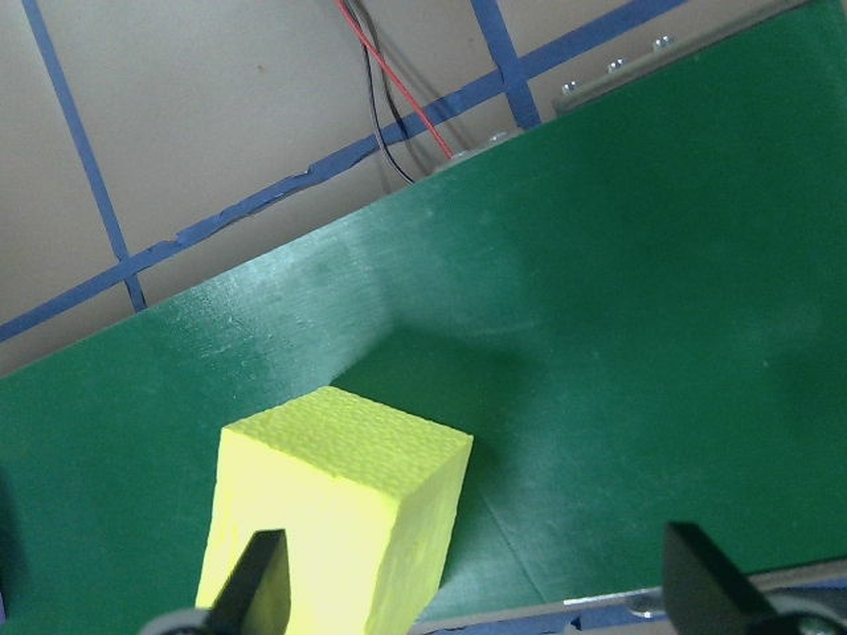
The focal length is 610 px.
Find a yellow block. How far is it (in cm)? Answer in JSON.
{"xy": [338, 508], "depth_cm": 16.8}
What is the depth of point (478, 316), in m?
0.205
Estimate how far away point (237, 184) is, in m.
0.314
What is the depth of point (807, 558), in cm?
17.6
